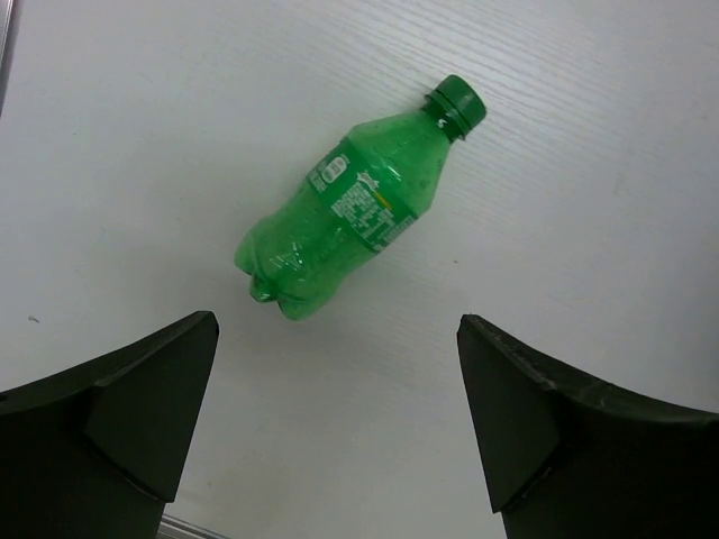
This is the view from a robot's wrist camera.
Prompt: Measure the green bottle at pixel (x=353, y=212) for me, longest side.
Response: Around 164 mm.

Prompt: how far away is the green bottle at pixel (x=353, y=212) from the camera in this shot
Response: Around 226 mm.

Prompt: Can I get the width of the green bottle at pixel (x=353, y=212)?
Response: Around 57 mm.

